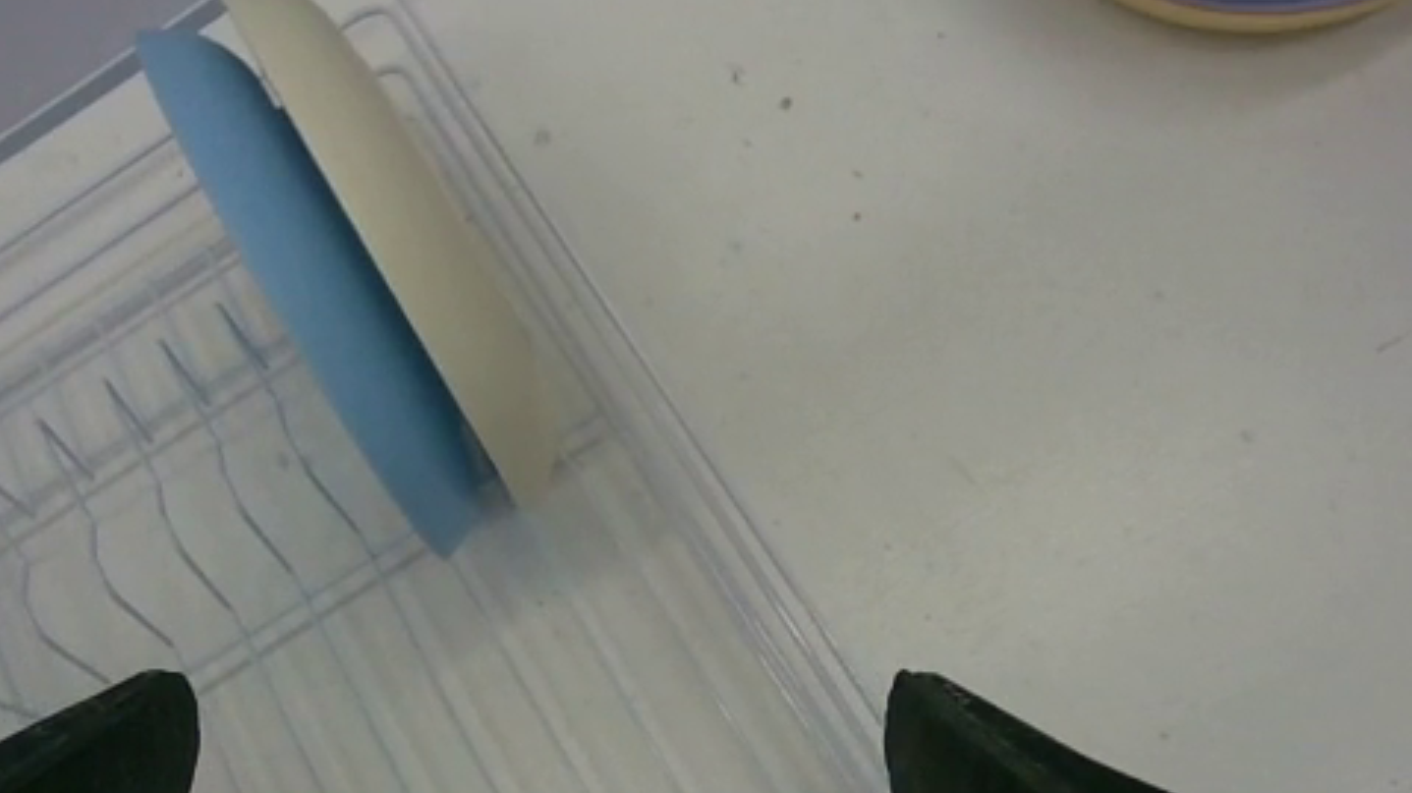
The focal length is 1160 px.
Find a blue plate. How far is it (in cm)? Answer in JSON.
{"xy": [254, 169], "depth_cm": 30.3}
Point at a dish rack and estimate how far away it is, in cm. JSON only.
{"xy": [543, 791], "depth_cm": 44.6}
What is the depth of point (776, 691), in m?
0.438
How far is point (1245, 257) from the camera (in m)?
0.440
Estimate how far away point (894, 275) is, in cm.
46.6
